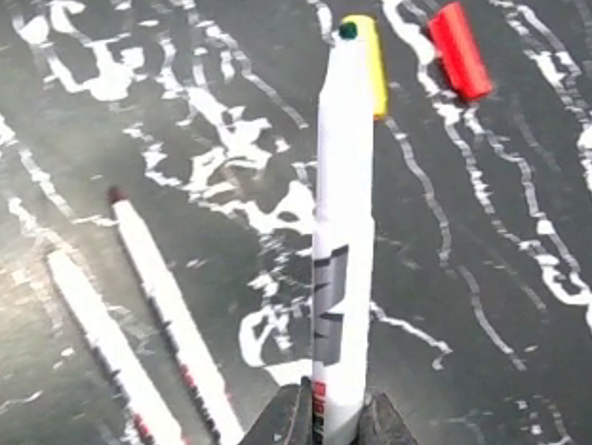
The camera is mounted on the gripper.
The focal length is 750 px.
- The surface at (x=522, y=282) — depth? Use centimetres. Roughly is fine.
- The surface at (x=522, y=282) is at a depth of 33 cm.
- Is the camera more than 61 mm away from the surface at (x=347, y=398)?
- yes
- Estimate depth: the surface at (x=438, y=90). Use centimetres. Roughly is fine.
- The estimated depth of the surface at (x=438, y=90) from the camera is 34 cm.
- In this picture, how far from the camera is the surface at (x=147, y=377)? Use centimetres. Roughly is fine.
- From the lens, the surface at (x=147, y=377) is about 26 cm away.
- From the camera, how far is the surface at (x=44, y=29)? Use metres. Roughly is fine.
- The surface at (x=44, y=29) has a depth from the camera of 0.28 m.
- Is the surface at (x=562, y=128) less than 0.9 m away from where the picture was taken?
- yes
